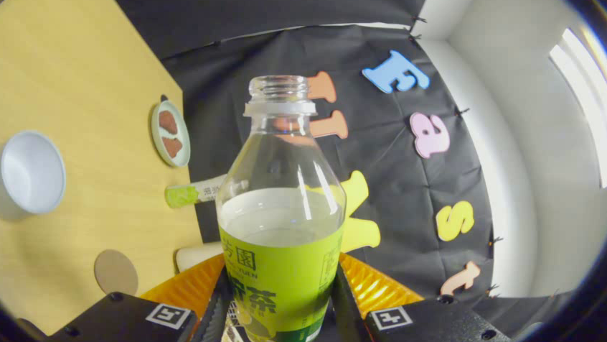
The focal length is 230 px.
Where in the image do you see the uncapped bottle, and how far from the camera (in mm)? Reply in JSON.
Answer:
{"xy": [280, 213], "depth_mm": 93}

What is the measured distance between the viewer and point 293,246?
0.301 feet

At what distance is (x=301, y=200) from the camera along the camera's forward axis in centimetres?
9.5

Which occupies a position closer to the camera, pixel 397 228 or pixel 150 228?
pixel 150 228

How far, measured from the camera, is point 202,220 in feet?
2.299

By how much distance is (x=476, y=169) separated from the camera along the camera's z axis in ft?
3.168

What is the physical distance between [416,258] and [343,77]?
3.045ft

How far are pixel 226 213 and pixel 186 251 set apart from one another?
45.2cm

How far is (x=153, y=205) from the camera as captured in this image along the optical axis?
0.471 m

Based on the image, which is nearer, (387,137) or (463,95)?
(387,137)

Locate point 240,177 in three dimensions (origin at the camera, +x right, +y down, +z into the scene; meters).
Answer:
(-0.028, 0.004, 0.100)

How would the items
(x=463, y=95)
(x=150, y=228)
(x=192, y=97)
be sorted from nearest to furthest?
1. (x=150, y=228)
2. (x=192, y=97)
3. (x=463, y=95)

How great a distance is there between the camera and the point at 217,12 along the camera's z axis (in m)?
0.657

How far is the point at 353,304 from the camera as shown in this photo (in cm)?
8.7

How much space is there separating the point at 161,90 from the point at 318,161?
2.550 ft

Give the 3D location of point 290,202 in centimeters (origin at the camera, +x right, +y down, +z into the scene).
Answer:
(-0.5, 1.5, 9.4)

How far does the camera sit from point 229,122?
76.9cm

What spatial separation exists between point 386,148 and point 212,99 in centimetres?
70.5

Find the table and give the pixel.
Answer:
(56, 77)
